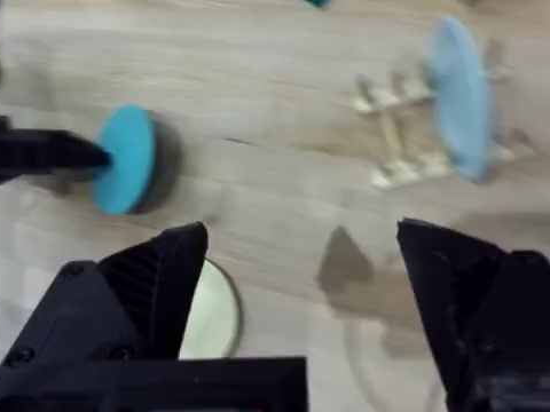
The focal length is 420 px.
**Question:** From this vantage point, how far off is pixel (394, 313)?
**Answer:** 14.1 in

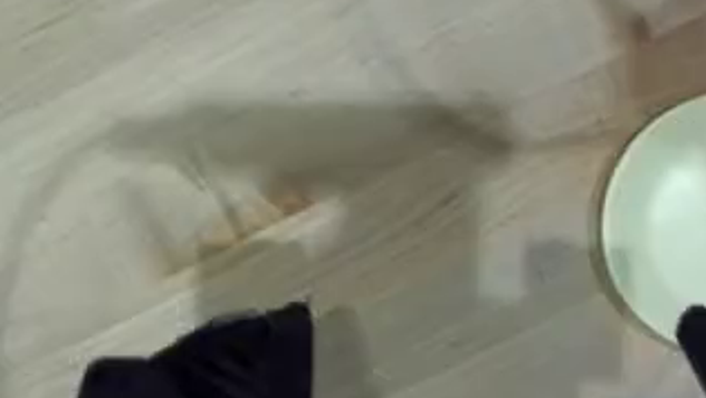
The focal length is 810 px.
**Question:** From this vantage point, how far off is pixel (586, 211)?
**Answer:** 14.5 in

